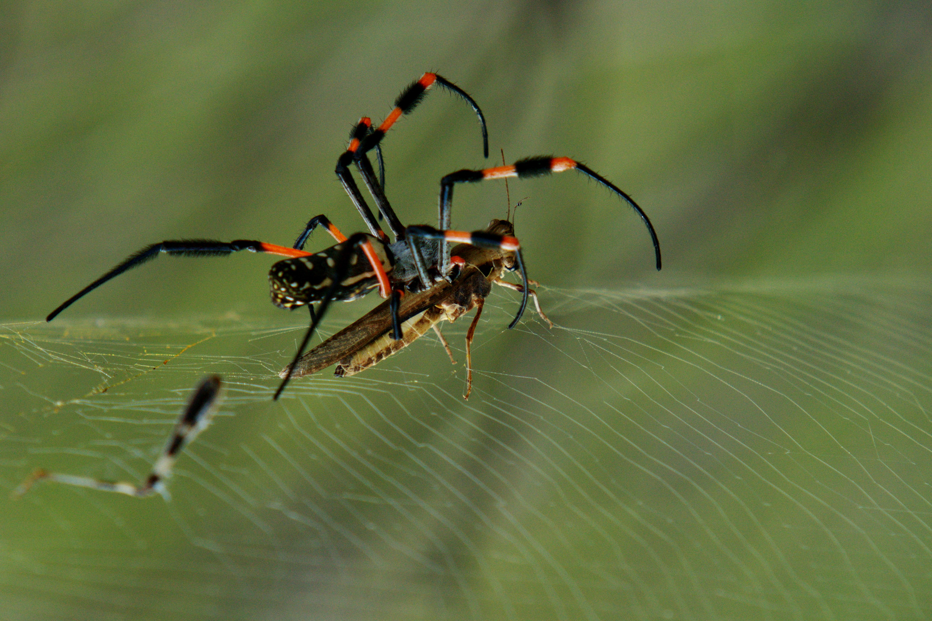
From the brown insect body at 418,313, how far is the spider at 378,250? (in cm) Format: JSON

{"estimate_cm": 1.4}

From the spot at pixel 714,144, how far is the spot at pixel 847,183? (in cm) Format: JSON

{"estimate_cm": 2.2}

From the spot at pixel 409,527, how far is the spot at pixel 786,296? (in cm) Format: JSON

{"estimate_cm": 8.0}

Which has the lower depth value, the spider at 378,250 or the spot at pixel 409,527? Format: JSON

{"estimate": "spot at pixel 409,527"}

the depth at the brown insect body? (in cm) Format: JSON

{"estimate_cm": 10.1}

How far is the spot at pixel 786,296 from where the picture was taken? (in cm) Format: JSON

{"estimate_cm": 11.2}

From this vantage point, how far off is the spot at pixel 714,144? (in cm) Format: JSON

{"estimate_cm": 11.0}

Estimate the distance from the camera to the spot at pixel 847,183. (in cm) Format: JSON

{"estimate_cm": 9.8}

